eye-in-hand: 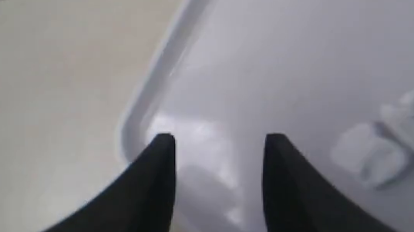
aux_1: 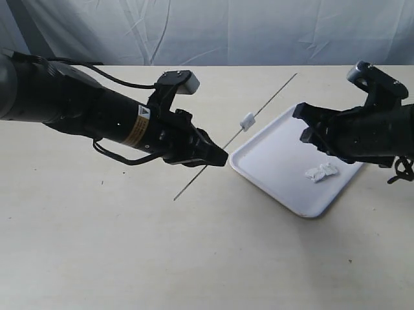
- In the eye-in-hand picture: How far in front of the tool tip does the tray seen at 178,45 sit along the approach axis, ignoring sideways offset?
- Approx. 0.146 m.
